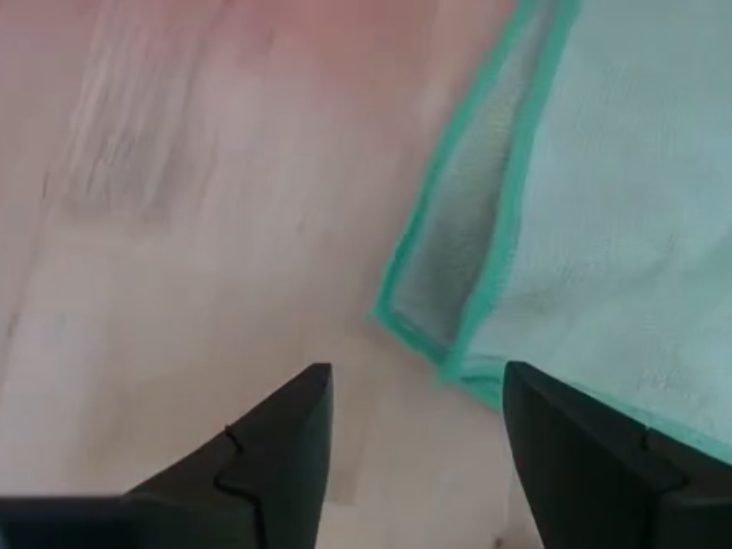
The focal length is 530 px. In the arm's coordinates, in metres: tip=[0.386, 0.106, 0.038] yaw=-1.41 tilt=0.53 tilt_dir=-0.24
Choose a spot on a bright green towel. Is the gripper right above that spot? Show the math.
Bright green towel: pixel (646, 243)
Where the gripper would land: (376, 384)
Error right in the image ≈ 0.090 m
Error up in the image ≈ 0.045 m
Image right, in the arm's axes = (cos(yaw), sin(yaw)) = (cos(-1.41), sin(-1.41)) = (0.160, -0.987)
Image up, in the arm's axes = (-sin(yaw), cos(yaw)) = (0.987, 0.160)
Move = error right × image right + error up × image up = 0.090 × (0.160, -0.987) + 0.045 × (0.987, 0.160) = (0.059, -0.082) m
Target = tip + move = (0.386, 0.106) + (0.059, -0.082) = (0.445, 0.024) m
Length of the move = √(0.059² + (-0.082)²) = 0.101 m
Lined up (within 0.02 m)? 0.101 ≥ 0.02, so no
